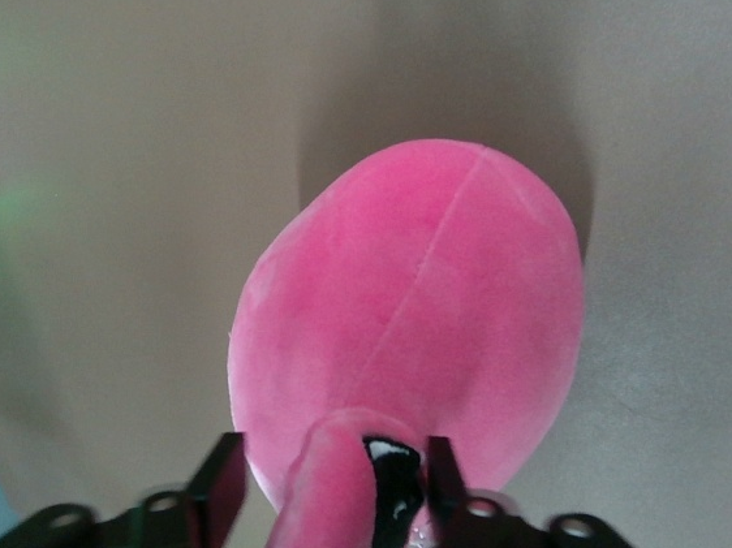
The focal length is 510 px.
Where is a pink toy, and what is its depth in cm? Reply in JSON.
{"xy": [409, 311], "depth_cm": 15.2}
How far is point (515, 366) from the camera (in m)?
0.157
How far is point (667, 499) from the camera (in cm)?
25.6
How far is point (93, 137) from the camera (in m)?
0.344
